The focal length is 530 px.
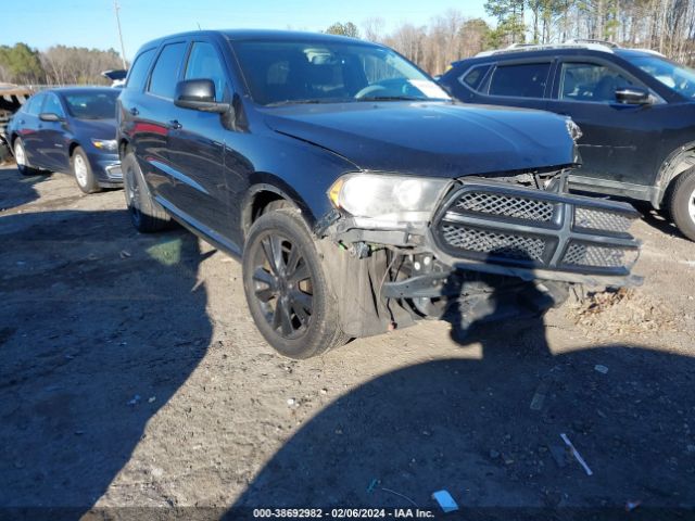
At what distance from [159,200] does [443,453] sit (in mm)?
3754

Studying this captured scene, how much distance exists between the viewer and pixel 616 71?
5.70m

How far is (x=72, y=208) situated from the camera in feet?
24.5

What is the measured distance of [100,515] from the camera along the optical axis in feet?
6.87

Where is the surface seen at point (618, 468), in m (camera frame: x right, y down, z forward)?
(1.17, 0.90, 2.29)

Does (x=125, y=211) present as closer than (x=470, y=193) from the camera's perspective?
No

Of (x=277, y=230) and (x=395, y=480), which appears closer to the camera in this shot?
(x=395, y=480)

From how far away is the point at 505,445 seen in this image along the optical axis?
244 centimetres

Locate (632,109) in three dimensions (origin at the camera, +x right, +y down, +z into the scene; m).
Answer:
(2.91, -1.55, 5.41)

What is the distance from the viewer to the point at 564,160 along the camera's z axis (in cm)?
280

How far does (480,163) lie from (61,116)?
8.19 meters

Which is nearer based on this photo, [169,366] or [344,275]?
[344,275]

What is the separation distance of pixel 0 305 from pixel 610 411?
432 centimetres

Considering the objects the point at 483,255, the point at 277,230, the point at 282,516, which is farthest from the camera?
the point at 277,230

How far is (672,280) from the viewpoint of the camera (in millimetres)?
4246

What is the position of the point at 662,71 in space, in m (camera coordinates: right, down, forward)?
(3.40, -2.04, 5.70)

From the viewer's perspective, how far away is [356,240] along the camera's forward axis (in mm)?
2396

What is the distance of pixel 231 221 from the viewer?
3500 mm

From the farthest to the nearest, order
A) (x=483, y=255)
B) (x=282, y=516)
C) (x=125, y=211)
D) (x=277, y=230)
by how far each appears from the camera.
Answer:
1. (x=125, y=211)
2. (x=277, y=230)
3. (x=483, y=255)
4. (x=282, y=516)

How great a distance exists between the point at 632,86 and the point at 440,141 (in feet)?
13.4

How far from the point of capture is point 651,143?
523 centimetres

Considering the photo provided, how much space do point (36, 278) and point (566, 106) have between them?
5.69m

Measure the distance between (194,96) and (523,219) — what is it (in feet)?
6.90
